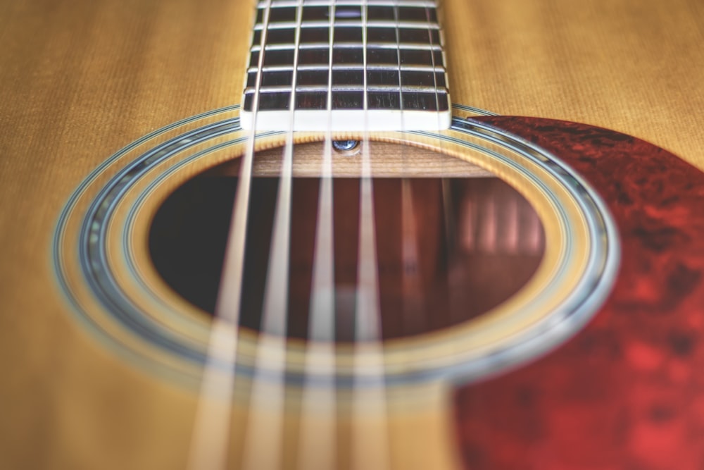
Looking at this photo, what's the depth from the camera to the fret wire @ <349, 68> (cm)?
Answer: About 27 cm.
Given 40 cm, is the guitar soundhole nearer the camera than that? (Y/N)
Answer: Y.
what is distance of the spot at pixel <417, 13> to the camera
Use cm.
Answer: About 30 cm.
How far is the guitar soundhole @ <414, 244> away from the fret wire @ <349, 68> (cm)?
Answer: About 5 cm.
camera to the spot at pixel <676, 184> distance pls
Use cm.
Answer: About 25 cm.
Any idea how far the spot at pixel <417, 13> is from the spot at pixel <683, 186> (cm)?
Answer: About 10 cm.
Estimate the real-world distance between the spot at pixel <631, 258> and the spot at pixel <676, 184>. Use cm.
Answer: About 3 cm.
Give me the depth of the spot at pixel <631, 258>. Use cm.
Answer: About 23 cm.
